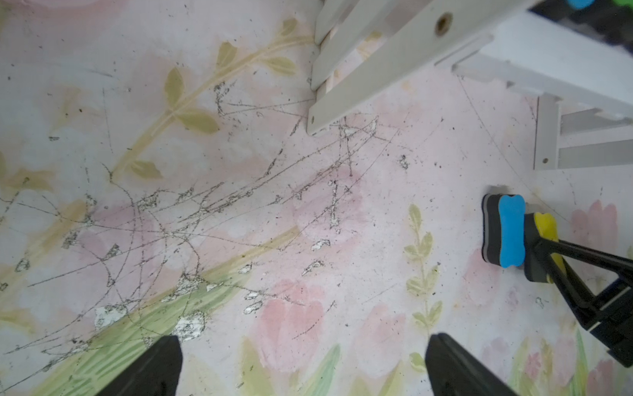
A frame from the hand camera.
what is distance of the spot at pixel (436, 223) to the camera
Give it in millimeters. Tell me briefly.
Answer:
Maybe 272 millimeters.
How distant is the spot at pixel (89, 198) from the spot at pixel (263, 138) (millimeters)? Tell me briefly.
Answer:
Looks like 126 millimeters.
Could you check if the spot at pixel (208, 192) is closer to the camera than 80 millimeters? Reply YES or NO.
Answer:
NO
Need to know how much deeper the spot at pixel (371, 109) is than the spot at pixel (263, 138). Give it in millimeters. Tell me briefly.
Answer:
The gap is 35 millimeters.
